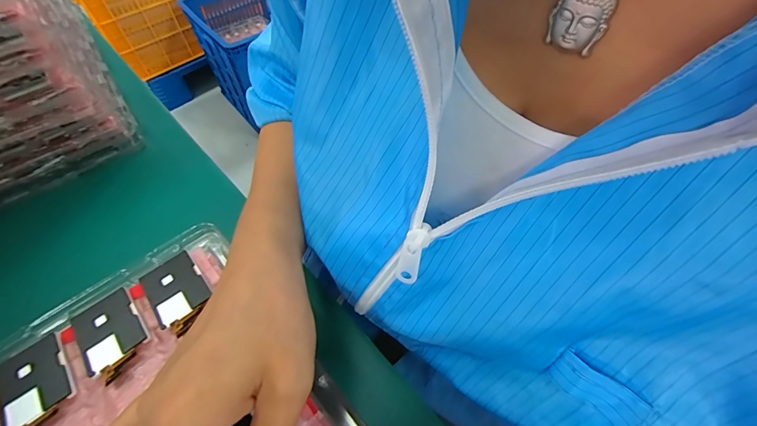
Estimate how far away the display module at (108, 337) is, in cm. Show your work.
Opposite edges: (80, 352), (138, 316)
Real size: about 4.3 cm
Apparent size = sqrt((138 - 80)^2 + (352 - 316)^2) = 68 px
Focal length: about 370 px
Depth = focal length * real size / apparent size = 370 * 4.3 / 68 = 23.4 cm
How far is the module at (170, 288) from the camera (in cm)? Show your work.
Opposite edges: (148, 272), (185, 332)
Real size: about 4.7 cm
Apparent size = sqrt((185 - 148)^2 + (332 - 272)^2) = 70 px
Depth = focal length * real size / apparent size = 370 * 4.7 / 70 = 24.8 cm
